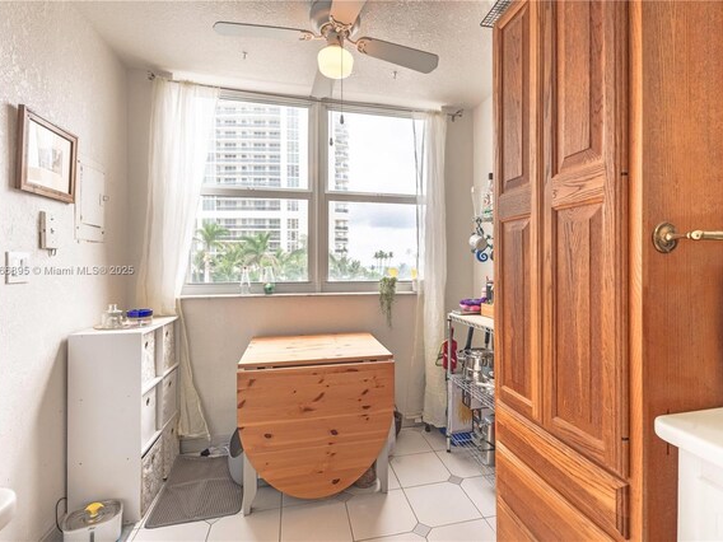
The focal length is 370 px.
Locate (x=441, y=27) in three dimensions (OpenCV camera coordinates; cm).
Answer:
(42, -129, 193)

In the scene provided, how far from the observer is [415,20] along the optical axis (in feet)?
6.15

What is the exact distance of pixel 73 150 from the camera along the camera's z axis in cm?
188

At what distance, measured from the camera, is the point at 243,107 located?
275 centimetres

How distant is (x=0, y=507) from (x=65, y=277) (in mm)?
1343

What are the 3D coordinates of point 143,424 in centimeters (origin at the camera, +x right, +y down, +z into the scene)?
(-109, 77, 190)

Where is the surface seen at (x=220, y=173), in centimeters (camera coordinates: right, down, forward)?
(-101, -70, 271)

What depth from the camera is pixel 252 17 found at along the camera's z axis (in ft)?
6.22

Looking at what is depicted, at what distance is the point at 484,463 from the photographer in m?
2.28

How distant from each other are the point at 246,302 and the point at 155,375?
0.71 meters

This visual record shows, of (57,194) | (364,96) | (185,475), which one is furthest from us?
(364,96)

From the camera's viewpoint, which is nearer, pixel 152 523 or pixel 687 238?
pixel 687 238

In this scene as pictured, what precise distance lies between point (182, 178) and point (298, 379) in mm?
1546

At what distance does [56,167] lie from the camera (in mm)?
1774

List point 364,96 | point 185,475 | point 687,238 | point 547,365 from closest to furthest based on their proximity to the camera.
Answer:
1. point 687,238
2. point 547,365
3. point 185,475
4. point 364,96

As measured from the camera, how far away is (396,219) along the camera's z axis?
2.97 m

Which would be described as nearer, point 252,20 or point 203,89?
point 252,20

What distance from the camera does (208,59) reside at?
2287 millimetres

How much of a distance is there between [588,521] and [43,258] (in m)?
2.22

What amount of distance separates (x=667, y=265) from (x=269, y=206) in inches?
97.1

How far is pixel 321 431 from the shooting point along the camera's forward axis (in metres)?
1.91

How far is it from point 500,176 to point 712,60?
56cm

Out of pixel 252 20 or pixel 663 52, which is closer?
pixel 663 52
